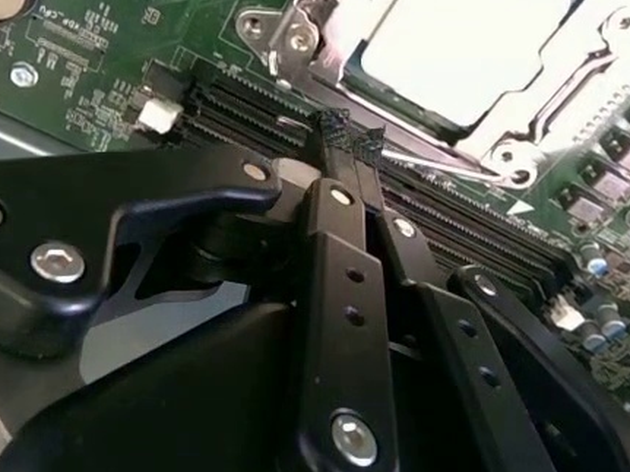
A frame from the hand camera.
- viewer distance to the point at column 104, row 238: 7.8 centimetres
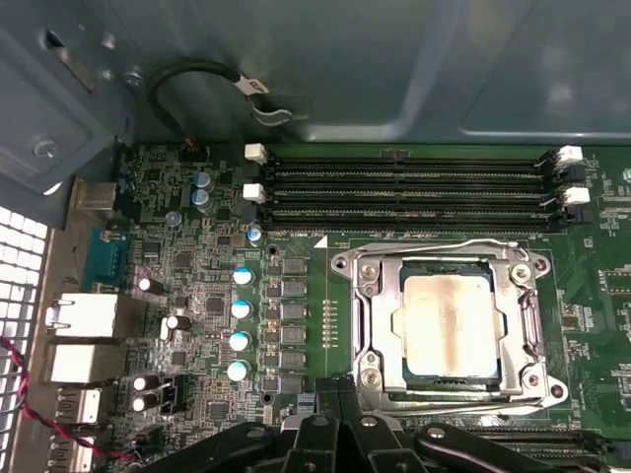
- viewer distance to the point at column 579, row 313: 17.8 centimetres
